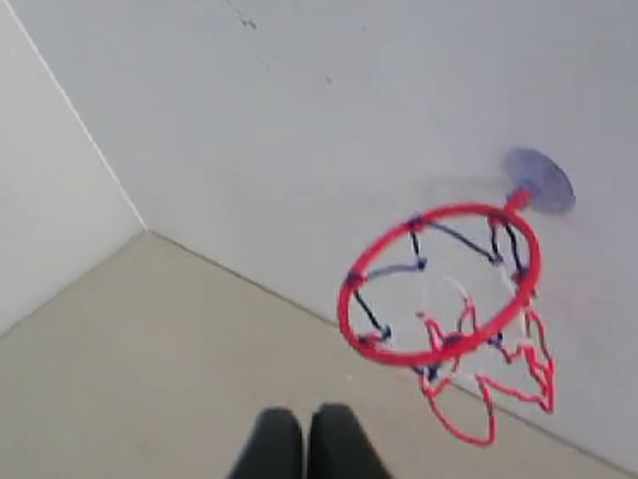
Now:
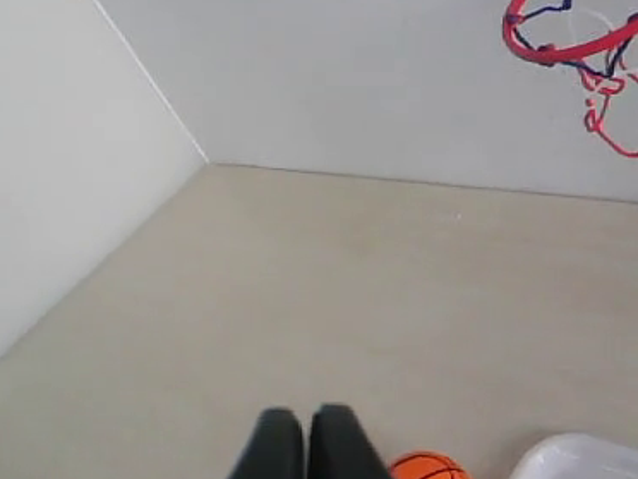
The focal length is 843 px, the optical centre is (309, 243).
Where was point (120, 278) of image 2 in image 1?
[27, 350]
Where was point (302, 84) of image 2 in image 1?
[221, 201]
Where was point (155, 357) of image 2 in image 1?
[27, 465]
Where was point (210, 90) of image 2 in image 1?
[143, 171]
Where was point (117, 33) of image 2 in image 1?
[61, 93]
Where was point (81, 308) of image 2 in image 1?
out of view
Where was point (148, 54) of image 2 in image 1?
[89, 121]
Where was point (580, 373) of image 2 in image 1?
out of view
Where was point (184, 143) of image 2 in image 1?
[123, 207]
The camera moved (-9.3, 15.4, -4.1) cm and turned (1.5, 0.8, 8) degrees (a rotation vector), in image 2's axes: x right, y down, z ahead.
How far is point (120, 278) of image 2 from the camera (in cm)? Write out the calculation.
In image 1: (27, 350)
Lens distortion: small
With the camera's turn undone = (27, 350) rotated by (-1.5, -0.8, -8) degrees = (32, 412)
Parallax in y = 412 - 278 = 134 px
Pixels from centre = 412 - 243 = 169 px
Depth = (focal length * move down - pixels from centre * move ahead) / parallax = (843 * 15.4 - 169 * (-4.1)) / 134 = (12982.2 - (-692.9)) / 134 = 13675.1 / 134 = 102.1 cm
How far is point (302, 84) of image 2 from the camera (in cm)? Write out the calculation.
In image 1: (221, 201)
Lens distortion: small
With the camera's turn undone = (221, 201) rotated by (-1.5, -0.8, -8) degrees = (206, 236)
Parallax in y = 236 - 84 = 152 px
Pixels from centre = 236 - 243 = -7 px
Depth = (focal length * move down - pixels from centre * move ahead) / parallax = (843 * 15.4 - (-7) * (-4.1)) / 152 = (12982.2 - 28.7) / 152 = 12953.5 / 152 = 85.2 cm
